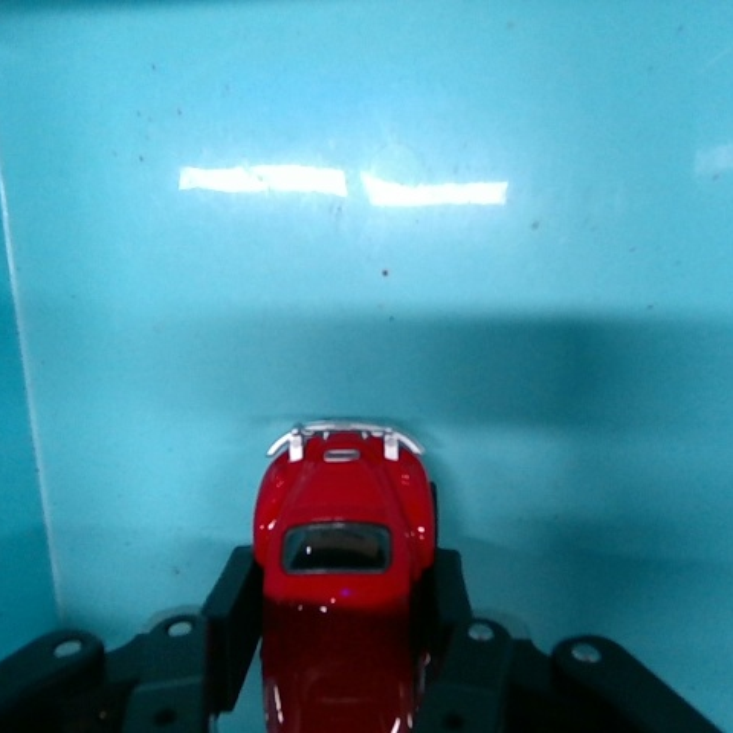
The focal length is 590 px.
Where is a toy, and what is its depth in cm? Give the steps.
Pixel: (344, 527)
Edge pixels: (264, 577), (420, 577)
Apparent size = 420 - 264 = 156 px
True size ≈ 3.4 cm
Distance from the camera = focal length * true size / apparent size = 590 * 3.4 / 156 = 12.9 cm
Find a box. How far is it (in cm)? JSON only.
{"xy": [402, 275], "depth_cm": 15.8}
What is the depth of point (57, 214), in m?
0.161
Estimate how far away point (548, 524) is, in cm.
16.6
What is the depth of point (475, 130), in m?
0.150
